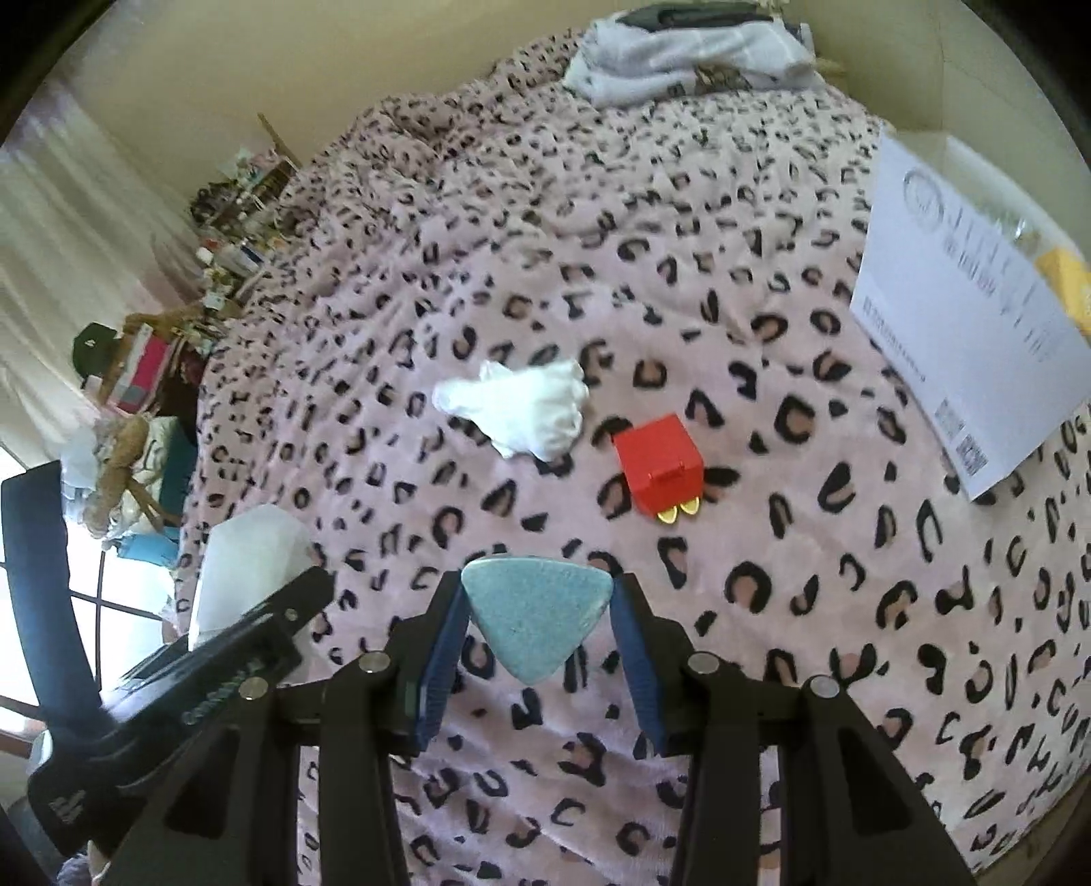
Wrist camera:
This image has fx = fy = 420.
> Before I pick it up, is the small red box wider than 31 millimeters?
Yep.
> For the light blue rounded triangular sponge and the small red box, which is farther from the camera?
The small red box.
> distance from camera to the crumpled white sock?
318 millimeters.
